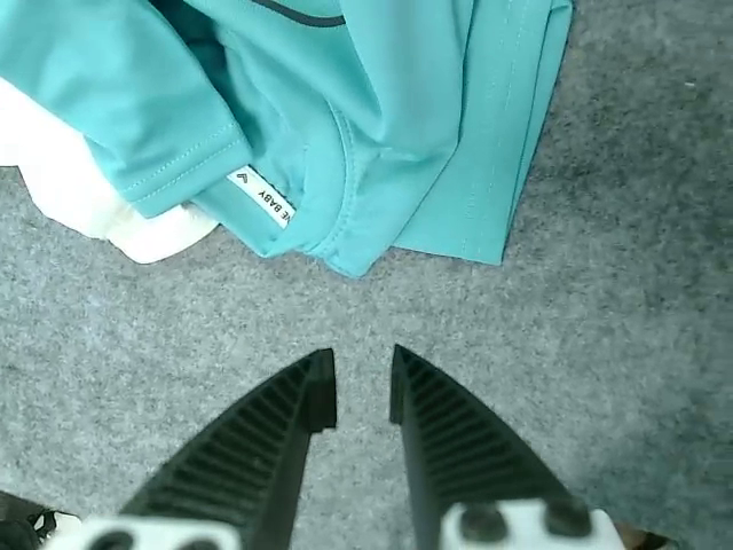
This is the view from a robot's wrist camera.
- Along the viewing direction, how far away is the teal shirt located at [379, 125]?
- 201 millimeters
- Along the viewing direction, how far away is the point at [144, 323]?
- 265 millimeters
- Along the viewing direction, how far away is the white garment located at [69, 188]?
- 217 millimeters
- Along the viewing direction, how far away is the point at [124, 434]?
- 278 millimeters
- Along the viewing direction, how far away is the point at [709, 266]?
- 219 millimeters
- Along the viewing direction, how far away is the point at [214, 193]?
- 231 millimeters
